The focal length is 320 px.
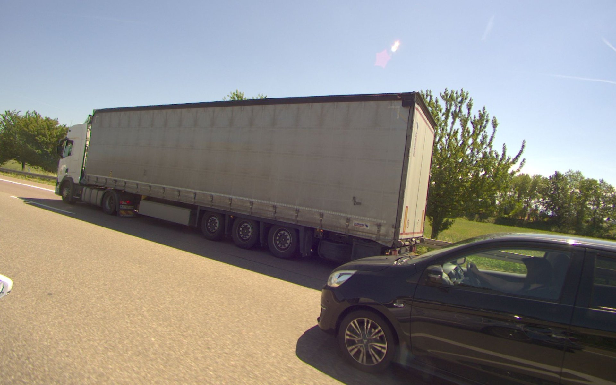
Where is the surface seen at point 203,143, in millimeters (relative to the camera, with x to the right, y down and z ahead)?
(-3286, -1723, 9809)

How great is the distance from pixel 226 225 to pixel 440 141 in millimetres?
6108

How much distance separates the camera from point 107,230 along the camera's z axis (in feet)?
29.2

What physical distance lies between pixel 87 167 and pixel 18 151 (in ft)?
152

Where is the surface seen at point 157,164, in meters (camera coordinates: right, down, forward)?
(-5.23, -1.23, 10.91)

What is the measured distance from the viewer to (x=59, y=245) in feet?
20.9

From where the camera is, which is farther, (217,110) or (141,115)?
(141,115)

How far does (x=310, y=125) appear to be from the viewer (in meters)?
7.82

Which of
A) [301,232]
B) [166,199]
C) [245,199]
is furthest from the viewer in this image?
[166,199]

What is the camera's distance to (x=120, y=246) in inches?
278

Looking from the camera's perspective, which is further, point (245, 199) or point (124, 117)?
point (124, 117)

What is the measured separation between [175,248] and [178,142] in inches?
162

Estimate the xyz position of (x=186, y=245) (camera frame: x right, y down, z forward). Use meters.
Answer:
(-3.21, 1.11, 8.25)

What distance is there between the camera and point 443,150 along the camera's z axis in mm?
6320

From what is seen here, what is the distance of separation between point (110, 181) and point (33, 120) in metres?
43.2

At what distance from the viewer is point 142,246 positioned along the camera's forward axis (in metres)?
7.30

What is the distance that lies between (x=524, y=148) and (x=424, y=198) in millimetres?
12889

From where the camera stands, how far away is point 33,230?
756cm

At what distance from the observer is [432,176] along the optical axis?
6.35 metres

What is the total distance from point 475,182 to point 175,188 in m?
14.3

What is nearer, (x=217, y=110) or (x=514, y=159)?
(x=217, y=110)

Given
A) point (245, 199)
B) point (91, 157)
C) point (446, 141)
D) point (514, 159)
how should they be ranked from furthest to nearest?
point (514, 159), point (91, 157), point (245, 199), point (446, 141)

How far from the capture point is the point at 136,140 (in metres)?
11.7
